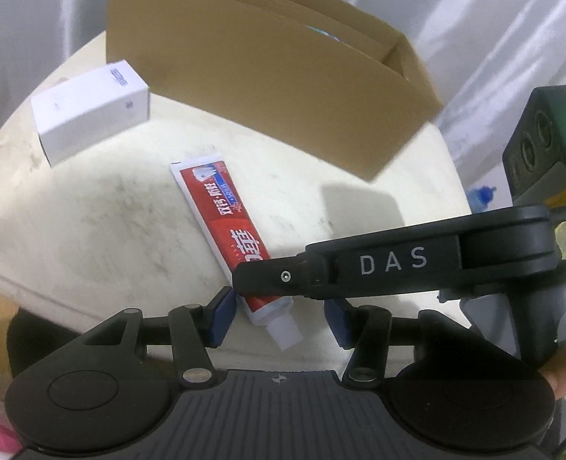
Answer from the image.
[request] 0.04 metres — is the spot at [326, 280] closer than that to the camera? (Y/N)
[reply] N.
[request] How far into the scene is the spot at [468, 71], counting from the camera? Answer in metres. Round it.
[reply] 0.44 metres.
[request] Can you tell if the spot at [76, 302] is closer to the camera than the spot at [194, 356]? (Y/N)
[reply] N.
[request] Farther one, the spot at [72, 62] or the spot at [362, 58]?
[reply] The spot at [72, 62].
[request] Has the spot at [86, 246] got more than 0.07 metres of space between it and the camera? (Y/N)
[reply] Y.
